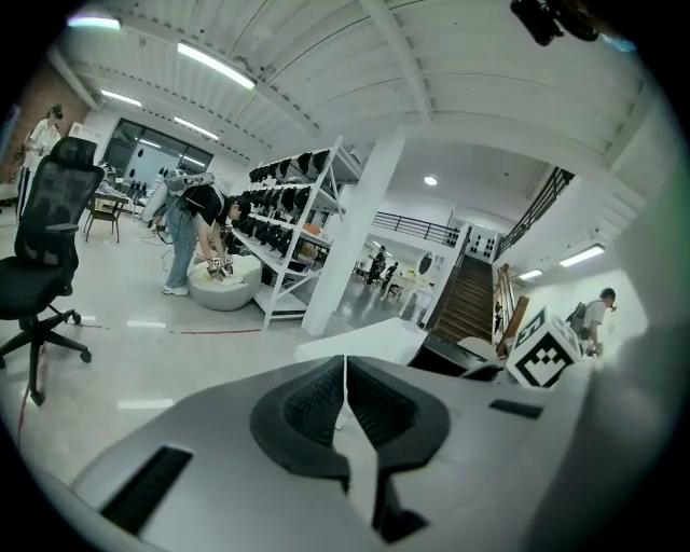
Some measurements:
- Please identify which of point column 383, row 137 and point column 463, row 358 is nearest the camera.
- point column 463, row 358
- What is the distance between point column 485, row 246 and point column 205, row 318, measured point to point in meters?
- approx. 9.86 m
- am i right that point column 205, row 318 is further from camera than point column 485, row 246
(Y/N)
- N
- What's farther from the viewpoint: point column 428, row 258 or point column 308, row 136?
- point column 428, row 258
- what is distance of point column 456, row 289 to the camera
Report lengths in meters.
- approx. 4.02 m
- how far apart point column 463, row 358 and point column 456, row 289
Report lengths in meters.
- approx. 4.74 m
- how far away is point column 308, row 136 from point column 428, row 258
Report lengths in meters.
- approx. 3.69 m
